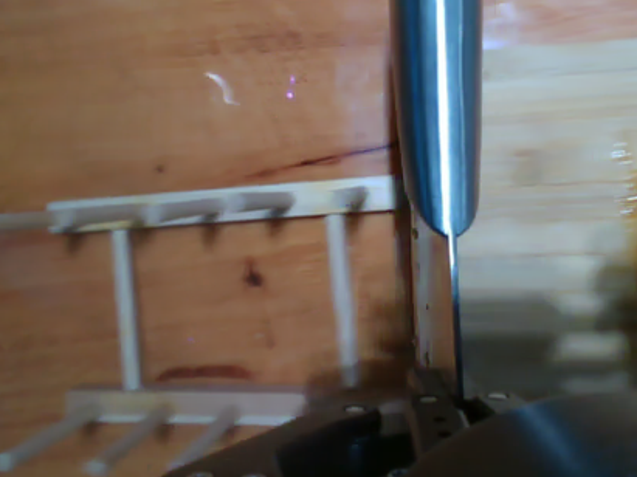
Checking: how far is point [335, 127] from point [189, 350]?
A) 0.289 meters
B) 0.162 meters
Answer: B) 0.162 meters
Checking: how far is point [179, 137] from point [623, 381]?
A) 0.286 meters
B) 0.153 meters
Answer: A) 0.286 meters
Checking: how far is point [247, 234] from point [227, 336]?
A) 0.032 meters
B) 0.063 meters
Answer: B) 0.063 meters
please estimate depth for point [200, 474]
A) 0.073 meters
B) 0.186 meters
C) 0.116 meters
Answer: C) 0.116 meters
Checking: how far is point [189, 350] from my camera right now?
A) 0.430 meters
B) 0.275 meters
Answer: A) 0.430 meters
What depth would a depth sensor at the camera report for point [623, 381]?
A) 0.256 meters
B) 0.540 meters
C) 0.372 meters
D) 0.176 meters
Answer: C) 0.372 meters
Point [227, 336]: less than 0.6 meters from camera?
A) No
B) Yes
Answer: B) Yes
